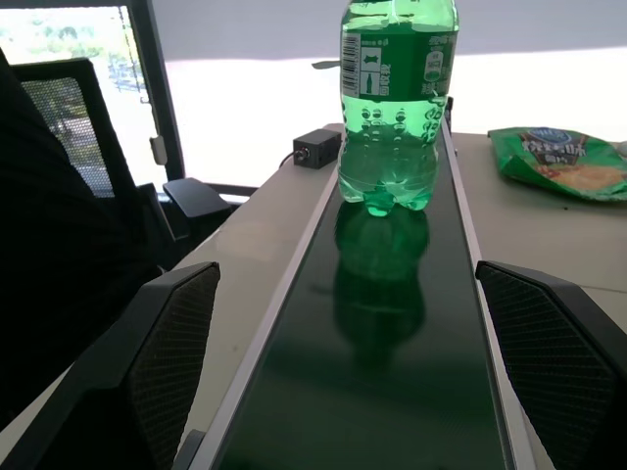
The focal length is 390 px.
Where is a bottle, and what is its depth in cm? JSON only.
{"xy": [397, 41], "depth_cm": 19.3}
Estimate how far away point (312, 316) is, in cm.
16.6
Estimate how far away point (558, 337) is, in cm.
7.0
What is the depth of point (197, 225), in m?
0.634
